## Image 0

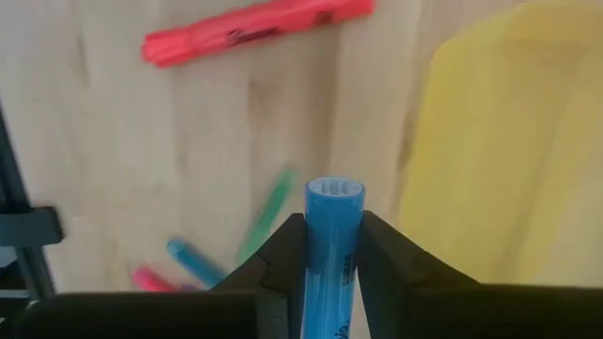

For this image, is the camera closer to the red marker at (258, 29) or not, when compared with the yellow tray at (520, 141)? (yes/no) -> Yes
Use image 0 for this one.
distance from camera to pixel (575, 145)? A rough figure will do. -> Its depth is about 0.19 metres.
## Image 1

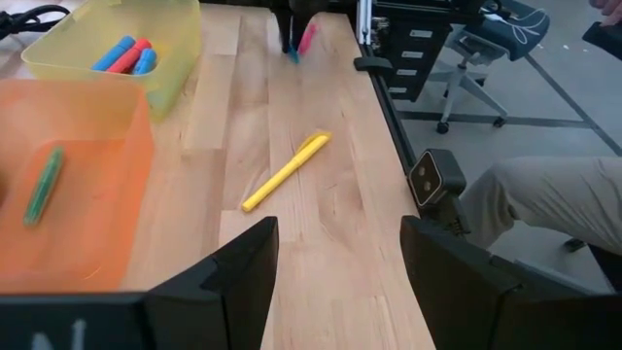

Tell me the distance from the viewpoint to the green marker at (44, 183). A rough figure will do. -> Roughly 0.28 metres.
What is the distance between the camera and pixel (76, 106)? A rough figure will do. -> Looks like 0.30 metres.
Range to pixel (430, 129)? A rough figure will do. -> Looks like 1.70 metres.
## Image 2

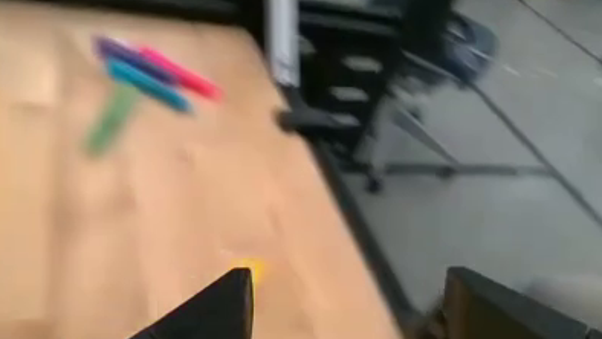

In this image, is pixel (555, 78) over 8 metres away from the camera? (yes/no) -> No
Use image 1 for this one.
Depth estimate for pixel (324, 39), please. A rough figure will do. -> About 0.52 metres from the camera.
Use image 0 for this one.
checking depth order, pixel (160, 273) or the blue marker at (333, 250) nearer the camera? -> The blue marker at (333, 250) is closer to the camera.
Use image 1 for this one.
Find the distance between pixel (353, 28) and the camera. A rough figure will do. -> About 0.56 metres from the camera.
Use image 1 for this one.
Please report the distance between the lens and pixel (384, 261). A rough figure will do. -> 0.28 metres or so.
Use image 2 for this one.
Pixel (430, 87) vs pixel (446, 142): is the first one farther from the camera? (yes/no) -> No
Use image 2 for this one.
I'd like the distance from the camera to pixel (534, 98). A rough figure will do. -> It's 2.99 metres away.
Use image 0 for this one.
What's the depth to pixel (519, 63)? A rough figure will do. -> Around 0.18 metres.
